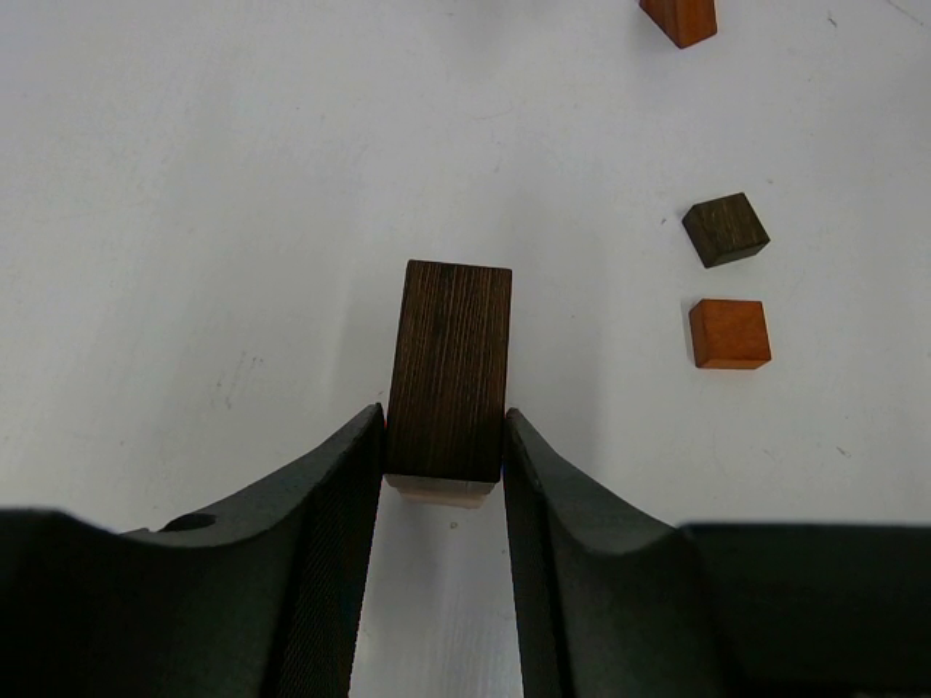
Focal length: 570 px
**Is the dark cube less than 90 millimeters away from the gripper tips or not? Format: JSON**
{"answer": false}

**I need the approach-axis distance from the fingertips to the short dark-over-tan wood block tower at x=451, y=352. In mm, please. Format: JSON**
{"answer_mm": 13}

**What's the remaining forward stroke to the reddish-brown block at x=729, y=327? In mm, please. Format: JSON**
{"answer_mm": 93}

**For alignment with the reddish-brown block at x=729, y=327, what lateral step should the arm take? In mm, please. Format: JSON Positive means right.**
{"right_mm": 126}

**How far should the hand move laterally to line up with the short dark-over-tan wood block tower at x=451, y=352? In mm, please. Format: JSON Count right as positive.**
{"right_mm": 3}

